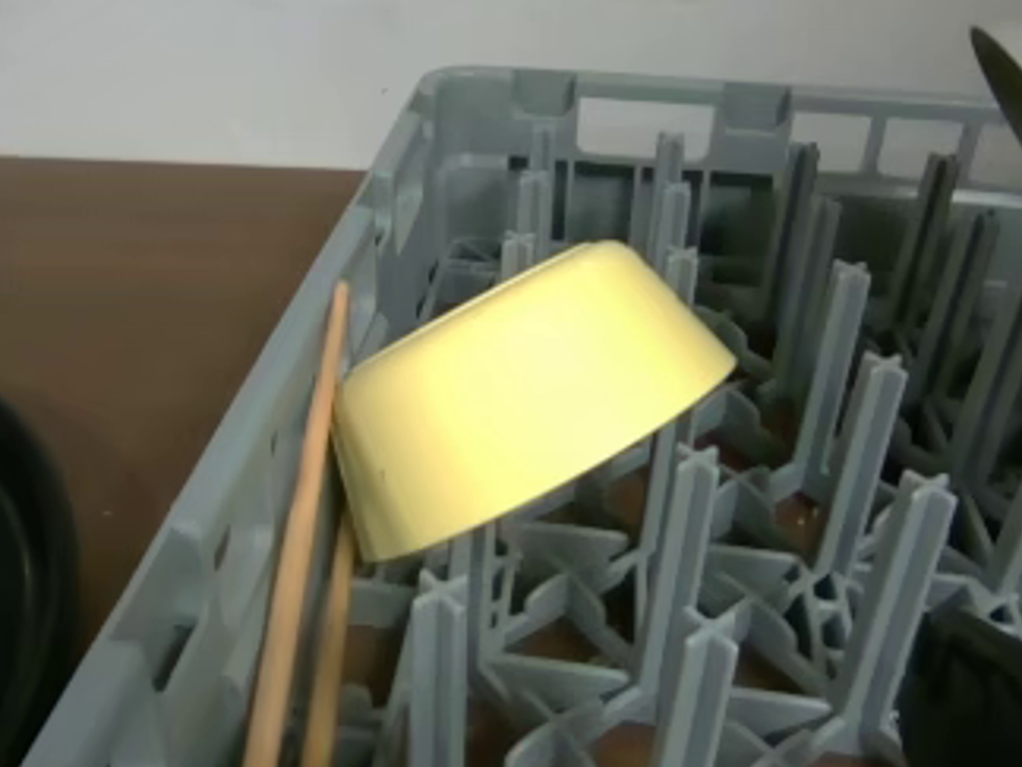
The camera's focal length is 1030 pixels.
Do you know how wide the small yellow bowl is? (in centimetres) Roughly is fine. 5
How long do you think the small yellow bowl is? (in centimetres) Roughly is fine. 10
